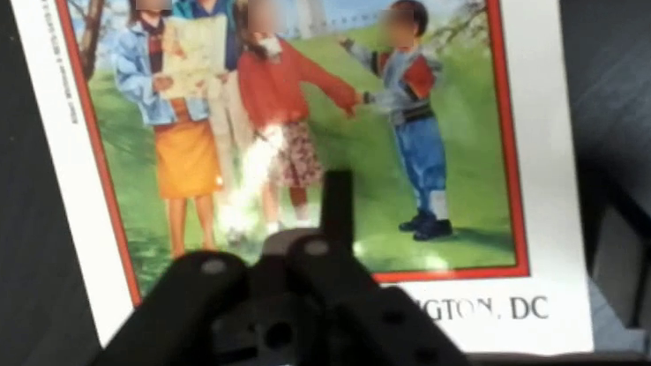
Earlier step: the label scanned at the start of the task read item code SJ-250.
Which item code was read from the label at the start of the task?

SJ-250

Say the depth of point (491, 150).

~0.165 m

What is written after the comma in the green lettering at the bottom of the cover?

The lettering is black, not green, and it reads "DC" after the comma.

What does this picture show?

A dark gripper is in front of a white-bordered printed cover with an illustration of people outdoors on grass, lying on a dark surface.

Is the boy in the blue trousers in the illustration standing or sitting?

He is standing.

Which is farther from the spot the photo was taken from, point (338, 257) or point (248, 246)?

point (248, 246)

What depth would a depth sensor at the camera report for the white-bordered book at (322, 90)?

~0.168 m

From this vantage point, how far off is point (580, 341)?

~0.177 m

